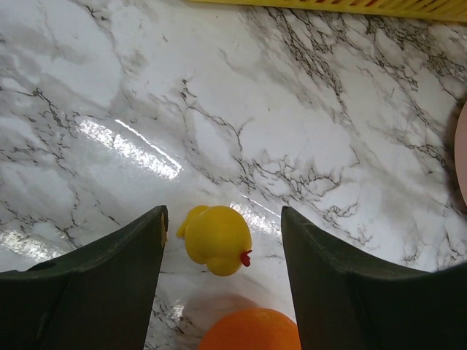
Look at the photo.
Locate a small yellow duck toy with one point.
(217, 239)
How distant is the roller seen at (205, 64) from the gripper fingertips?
I can't see the roller here.
